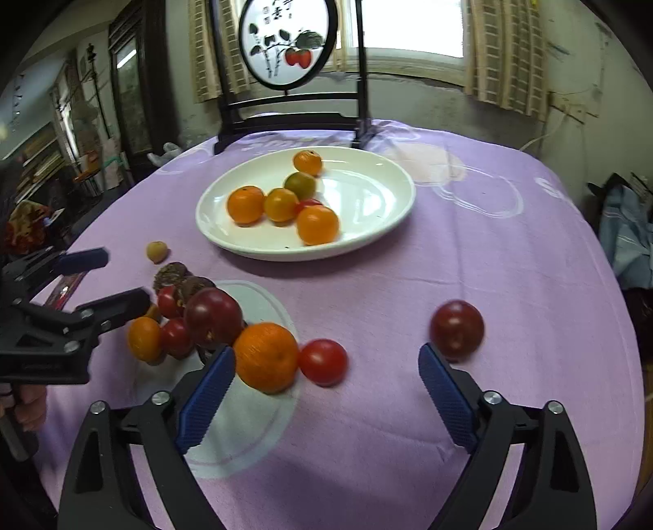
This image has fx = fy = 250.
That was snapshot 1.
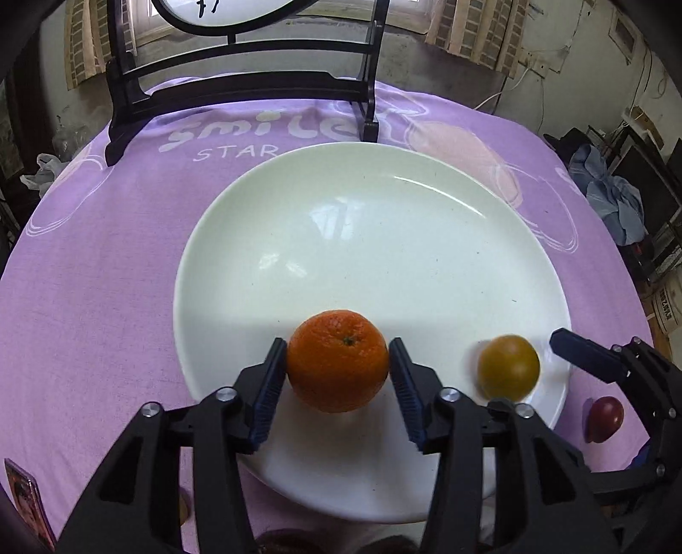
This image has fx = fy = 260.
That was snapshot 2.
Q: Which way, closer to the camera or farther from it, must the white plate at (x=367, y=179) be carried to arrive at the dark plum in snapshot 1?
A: closer
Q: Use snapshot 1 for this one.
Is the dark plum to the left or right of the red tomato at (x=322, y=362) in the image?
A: left
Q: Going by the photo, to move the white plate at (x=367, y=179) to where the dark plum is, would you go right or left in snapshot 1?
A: left
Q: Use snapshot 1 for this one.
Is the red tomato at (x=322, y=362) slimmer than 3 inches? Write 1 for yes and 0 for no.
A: 1
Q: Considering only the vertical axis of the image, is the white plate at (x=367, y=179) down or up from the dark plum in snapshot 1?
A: up
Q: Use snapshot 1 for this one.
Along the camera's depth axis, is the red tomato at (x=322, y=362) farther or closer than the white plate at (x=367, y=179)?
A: closer
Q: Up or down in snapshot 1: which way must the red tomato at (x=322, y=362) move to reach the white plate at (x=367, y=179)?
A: up
